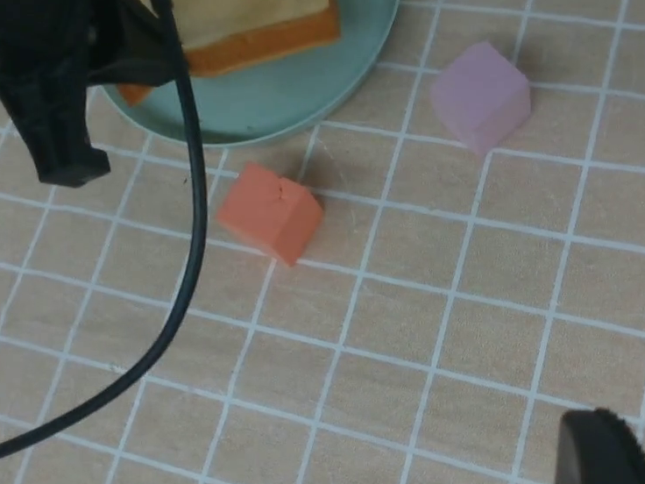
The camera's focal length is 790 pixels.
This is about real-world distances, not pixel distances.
> Distance of the spot at pixel column 552, row 233 relative to the spot at pixel column 505, row 259?
2.6 centimetres
> Where in the image do you see a plate, and how far from the camera (in cm)?
column 308, row 81, 44.9 centimetres
> Does this frame include the toast? Answer yes or no.
yes
